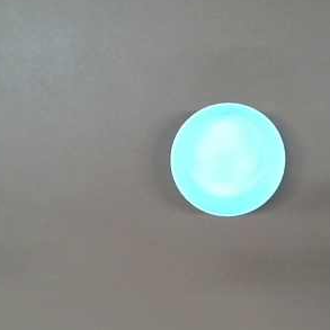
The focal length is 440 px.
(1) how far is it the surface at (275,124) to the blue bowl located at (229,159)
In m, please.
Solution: Somewhere around 0.064 meters.
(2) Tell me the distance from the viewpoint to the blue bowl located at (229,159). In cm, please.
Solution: Maybe 49.3 centimeters.
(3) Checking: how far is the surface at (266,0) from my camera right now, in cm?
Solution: Around 47.2 centimeters.
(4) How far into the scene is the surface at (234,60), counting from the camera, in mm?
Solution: Maybe 484 millimeters.
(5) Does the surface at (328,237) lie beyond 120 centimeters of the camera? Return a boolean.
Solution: False
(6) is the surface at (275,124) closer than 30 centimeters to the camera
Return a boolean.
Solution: False
